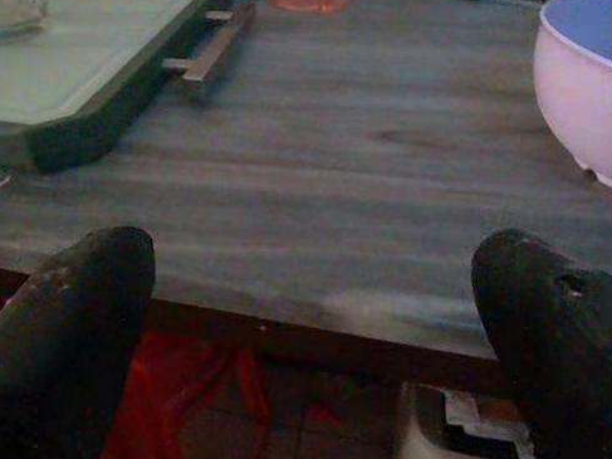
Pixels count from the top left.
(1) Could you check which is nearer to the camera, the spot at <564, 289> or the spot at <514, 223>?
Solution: the spot at <564, 289>
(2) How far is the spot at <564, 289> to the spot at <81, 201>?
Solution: 180 mm
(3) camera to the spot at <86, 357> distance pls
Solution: 69 mm
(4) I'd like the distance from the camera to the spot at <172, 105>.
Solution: 268 mm
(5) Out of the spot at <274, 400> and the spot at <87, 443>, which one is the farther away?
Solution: the spot at <274, 400>
